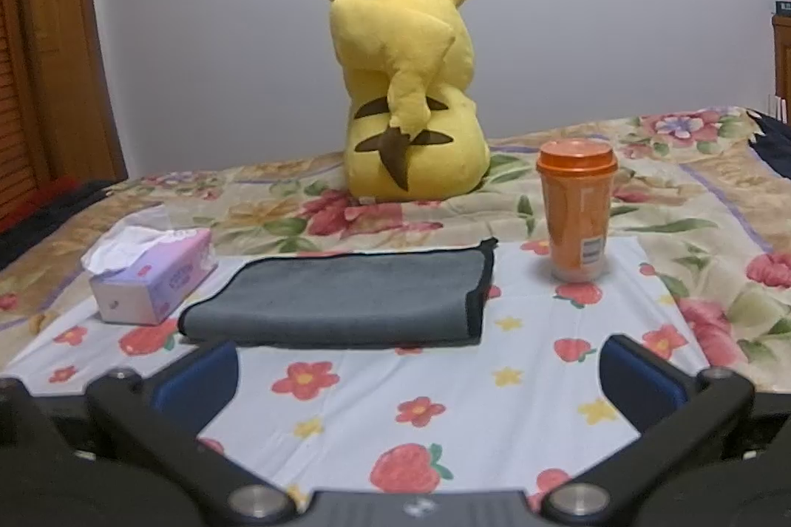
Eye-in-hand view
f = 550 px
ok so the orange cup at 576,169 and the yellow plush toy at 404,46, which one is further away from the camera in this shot The yellow plush toy is further away.
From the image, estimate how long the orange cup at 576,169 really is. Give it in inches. Maybe 5.7 in.
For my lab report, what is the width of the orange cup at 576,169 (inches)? I'd put it at 2.5 in.
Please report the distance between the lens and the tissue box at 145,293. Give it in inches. Roughly 21.0 in from the viewpoint.
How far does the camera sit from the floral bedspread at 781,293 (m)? I'd estimate 0.484 m.
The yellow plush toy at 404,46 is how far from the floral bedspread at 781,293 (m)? About 0.611 m apart.
